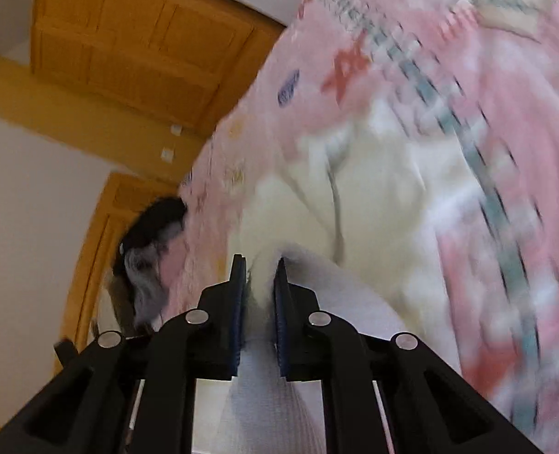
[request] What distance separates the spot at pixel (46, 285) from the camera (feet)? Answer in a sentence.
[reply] The camera sees the spot at pixel (46, 285) at a depth of 3.9 ft.
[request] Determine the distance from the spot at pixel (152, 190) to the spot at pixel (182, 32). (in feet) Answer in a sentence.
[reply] As the crow flies, the spot at pixel (152, 190) to the spot at pixel (182, 32) is 3.4 ft.
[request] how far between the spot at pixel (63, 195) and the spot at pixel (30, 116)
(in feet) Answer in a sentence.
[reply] The direct distance between the spot at pixel (63, 195) and the spot at pixel (30, 116) works out to 2.4 ft.
